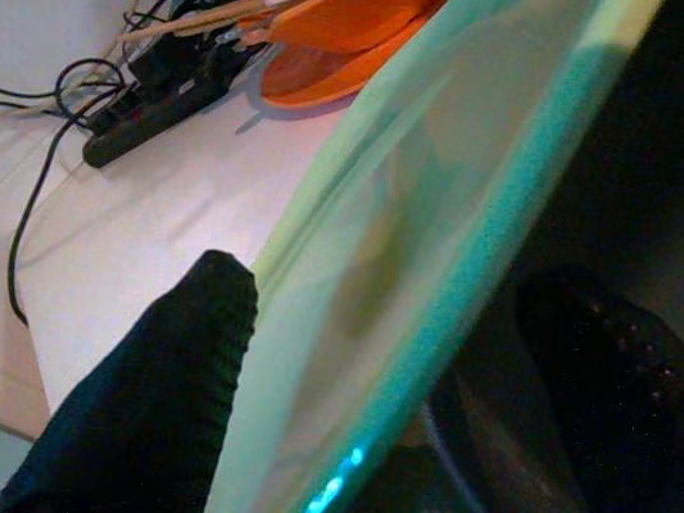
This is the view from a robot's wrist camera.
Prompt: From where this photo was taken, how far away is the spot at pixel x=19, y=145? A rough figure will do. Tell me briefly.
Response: Estimated at 66cm.

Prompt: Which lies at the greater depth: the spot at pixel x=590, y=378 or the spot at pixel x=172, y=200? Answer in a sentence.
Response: That's the spot at pixel x=172, y=200.

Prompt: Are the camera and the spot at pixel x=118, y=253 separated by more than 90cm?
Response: no

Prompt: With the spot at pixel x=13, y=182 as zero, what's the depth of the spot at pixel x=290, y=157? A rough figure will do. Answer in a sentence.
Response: That's about -35cm.

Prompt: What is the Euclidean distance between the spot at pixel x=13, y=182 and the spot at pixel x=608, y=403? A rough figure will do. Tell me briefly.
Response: ~76cm

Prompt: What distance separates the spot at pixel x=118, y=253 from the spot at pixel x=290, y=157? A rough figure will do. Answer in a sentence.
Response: It's about 19cm.

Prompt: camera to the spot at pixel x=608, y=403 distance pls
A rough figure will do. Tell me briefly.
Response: Around 7cm.

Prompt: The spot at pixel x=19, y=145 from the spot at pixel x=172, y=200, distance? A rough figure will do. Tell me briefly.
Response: Close to 38cm.

